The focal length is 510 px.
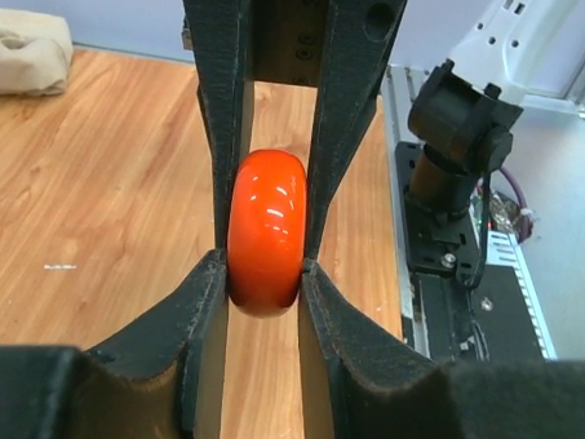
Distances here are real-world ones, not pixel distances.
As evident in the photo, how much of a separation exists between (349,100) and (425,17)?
0.659 m

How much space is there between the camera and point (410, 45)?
757 millimetres

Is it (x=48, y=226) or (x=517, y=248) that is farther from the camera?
(x=517, y=248)

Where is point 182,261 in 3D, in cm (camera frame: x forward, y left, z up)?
(44.4, 9.7, -3.7)

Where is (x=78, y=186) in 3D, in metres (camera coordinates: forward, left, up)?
(0.491, 0.214, 0.033)

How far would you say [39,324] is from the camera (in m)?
0.378

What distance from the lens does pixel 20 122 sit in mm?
549

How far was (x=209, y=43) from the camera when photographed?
14.1cm

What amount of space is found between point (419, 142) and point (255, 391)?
0.389 m

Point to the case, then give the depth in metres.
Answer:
(267,222), 0.127 metres

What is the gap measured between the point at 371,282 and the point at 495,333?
0.110 m

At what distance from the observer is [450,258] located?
1.590 ft

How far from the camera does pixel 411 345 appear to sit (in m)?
0.419

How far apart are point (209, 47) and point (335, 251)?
354 millimetres

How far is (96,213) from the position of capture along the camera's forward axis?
0.469 m

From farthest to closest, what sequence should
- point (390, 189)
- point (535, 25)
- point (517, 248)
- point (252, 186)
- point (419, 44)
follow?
point (419, 44), point (390, 189), point (517, 248), point (535, 25), point (252, 186)

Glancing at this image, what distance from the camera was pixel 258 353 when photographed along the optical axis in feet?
1.286

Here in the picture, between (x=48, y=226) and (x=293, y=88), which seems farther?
(x=293, y=88)
